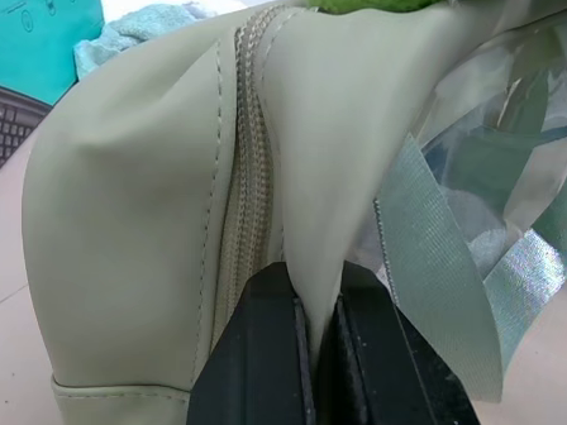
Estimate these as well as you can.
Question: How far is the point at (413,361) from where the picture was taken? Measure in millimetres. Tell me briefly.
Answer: Maybe 65 mm.

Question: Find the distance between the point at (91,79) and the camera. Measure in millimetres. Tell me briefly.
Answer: Roughly 109 mm from the viewpoint.

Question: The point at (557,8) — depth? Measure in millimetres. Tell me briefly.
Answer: About 144 mm.

